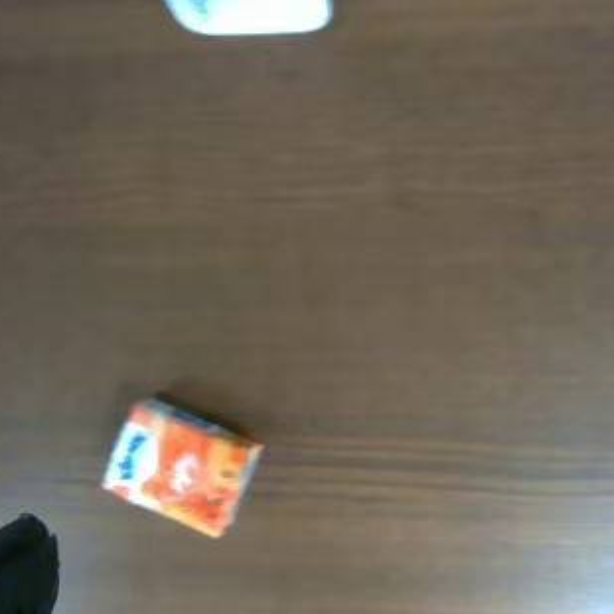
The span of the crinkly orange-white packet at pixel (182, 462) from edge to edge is 0.08 m.
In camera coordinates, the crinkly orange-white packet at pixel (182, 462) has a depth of 0.36 m.
